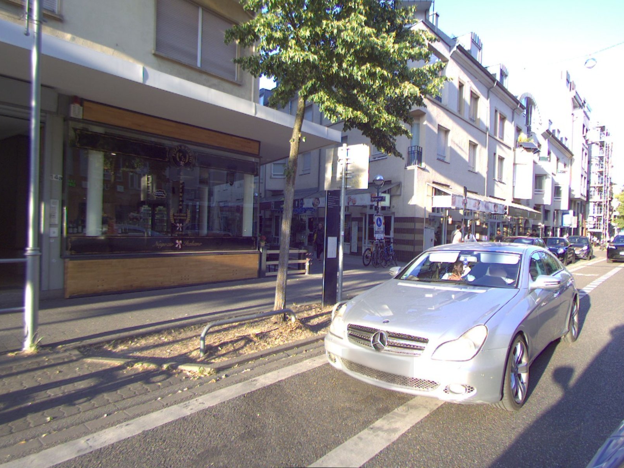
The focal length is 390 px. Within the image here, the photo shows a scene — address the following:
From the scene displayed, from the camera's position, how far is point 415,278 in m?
4.49

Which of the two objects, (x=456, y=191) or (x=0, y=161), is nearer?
(x=0, y=161)

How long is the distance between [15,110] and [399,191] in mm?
14558

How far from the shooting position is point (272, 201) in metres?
27.3

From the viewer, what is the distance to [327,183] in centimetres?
726

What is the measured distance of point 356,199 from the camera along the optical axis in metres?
18.7

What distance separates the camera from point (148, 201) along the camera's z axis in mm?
17868

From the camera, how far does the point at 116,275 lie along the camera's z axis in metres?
7.96

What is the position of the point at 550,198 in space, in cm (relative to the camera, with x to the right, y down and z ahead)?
(2043, -292, 3252)

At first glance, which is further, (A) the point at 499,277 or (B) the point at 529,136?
(B) the point at 529,136

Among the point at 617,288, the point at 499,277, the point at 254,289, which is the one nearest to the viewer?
the point at 499,277

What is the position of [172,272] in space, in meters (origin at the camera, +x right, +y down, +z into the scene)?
(-3.13, 0.82, 8.80)

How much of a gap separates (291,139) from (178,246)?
4125 millimetres

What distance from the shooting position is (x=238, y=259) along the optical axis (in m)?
10.1

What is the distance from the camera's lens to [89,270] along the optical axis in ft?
24.9

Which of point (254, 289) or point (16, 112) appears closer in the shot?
point (16, 112)

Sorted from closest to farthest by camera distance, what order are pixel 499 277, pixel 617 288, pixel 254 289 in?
pixel 499 277
pixel 254 289
pixel 617 288

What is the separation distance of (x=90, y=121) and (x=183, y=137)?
1.94 m

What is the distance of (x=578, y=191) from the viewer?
4392 centimetres

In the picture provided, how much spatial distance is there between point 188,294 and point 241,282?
1.77 metres

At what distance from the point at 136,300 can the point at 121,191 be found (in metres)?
11.6

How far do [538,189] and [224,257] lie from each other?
33.3 meters

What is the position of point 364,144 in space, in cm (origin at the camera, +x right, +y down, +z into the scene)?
(92, -149, 667)
